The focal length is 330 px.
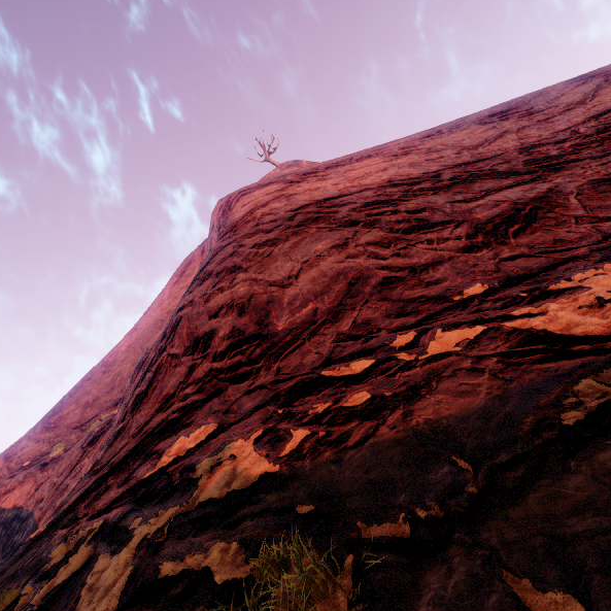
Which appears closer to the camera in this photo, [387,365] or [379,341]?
[387,365]

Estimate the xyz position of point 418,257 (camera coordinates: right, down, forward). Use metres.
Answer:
(1.43, -0.61, 4.13)

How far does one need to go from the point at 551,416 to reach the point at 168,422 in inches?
143

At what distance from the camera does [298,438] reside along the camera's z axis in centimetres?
206

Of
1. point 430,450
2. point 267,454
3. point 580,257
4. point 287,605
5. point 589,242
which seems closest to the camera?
point 287,605

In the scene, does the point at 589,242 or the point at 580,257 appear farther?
the point at 589,242

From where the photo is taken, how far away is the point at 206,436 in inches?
111

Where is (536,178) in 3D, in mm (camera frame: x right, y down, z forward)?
(3536, -1939, 4951)

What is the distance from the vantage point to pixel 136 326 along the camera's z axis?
18.1 meters

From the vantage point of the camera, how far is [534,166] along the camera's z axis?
5.64 m

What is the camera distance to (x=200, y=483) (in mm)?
2167

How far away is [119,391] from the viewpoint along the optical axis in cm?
1558

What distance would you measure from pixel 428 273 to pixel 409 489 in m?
2.91

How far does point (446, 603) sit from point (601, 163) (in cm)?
623

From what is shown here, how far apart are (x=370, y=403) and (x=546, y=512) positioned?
1100 millimetres

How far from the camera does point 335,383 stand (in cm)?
255

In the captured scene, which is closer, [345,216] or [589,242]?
[589,242]

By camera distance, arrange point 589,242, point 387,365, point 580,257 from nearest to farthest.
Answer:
point 387,365 < point 580,257 < point 589,242

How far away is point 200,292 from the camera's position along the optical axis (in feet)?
19.3

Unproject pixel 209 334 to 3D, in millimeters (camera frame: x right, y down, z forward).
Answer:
(-1404, 426, 4891)

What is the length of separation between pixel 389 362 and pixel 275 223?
4.94 m

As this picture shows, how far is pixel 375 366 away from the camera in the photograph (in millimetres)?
2514

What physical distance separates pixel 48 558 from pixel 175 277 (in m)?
15.8
